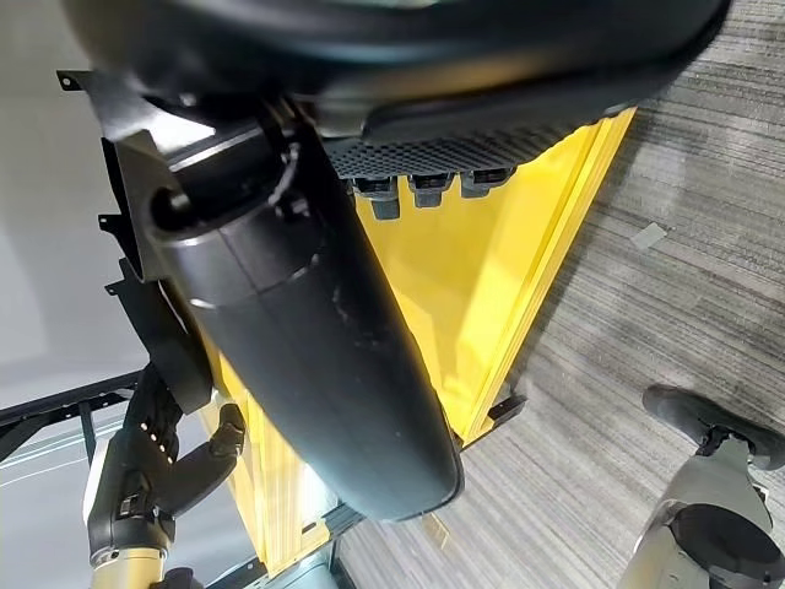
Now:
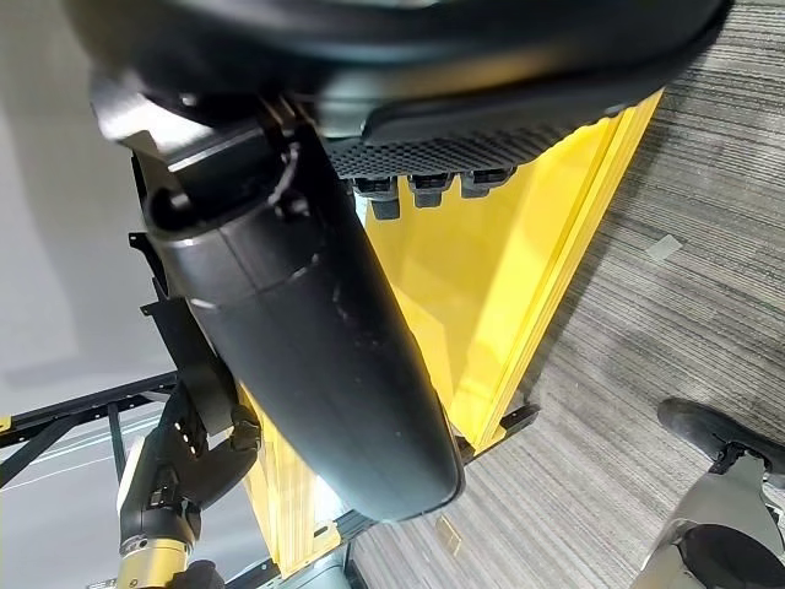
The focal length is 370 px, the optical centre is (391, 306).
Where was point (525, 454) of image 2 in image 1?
[512, 445]
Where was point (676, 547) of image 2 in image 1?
[668, 528]
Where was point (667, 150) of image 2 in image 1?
[652, 138]
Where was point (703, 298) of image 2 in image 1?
[687, 286]
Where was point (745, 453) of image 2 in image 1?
[729, 436]
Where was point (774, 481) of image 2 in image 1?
[758, 463]
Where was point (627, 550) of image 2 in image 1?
[613, 536]
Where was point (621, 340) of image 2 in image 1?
[606, 329]
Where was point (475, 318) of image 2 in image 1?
[465, 307]
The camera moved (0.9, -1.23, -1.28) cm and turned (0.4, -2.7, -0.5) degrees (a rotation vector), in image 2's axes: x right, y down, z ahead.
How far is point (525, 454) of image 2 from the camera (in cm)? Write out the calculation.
Match in image 1: (512, 445)
Lens distortion: small
With the camera's turn undone = (512, 445) rotated by (-0.4, 2.7, 0.5) degrees = (531, 451)
Disparity in x = 531 - 525 = 6 px, too small to triangulate
Estimated depth ≈ 89.4 cm
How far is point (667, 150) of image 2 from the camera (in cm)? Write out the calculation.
Match in image 1: (652, 138)
Lens distortion: small
With the camera's turn undone = (652, 138) rotated by (-0.4, 2.7, 0.5) degrees = (680, 138)
Disparity in x = 680 - 667 = 13 px
Pixels from centre = 680 - 391 = 289 px
Depth = (focal length * move right - pixels from centre * move ahead) / disparity = (370 * 0.9 - 289 * (-1.28)) / 13 = (333 - (-369.92)) / 13 = 702.92 / 13 = 54.1 cm
